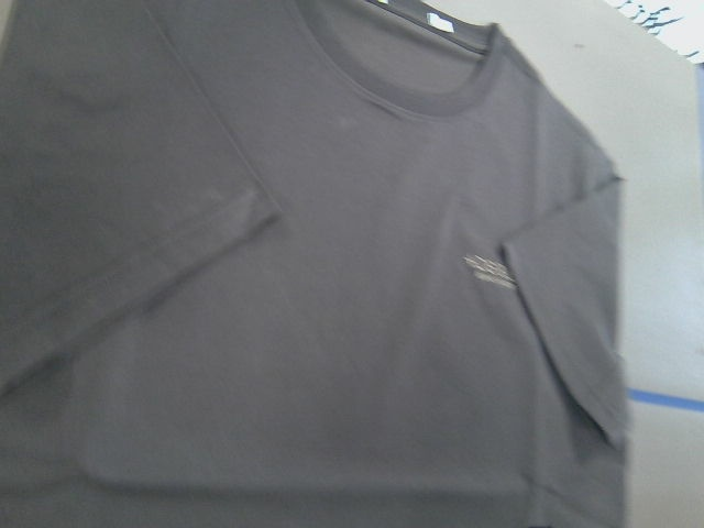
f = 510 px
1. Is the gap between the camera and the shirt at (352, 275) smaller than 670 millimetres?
Yes.
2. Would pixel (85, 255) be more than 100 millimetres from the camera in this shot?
Yes.
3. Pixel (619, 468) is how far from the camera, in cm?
Looks like 40.7 centimetres.
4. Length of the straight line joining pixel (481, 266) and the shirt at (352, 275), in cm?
Roughly 10.9 centimetres.
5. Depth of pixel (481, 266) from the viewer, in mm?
375 millimetres or so.
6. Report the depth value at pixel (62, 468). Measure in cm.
22.7 centimetres, roughly.
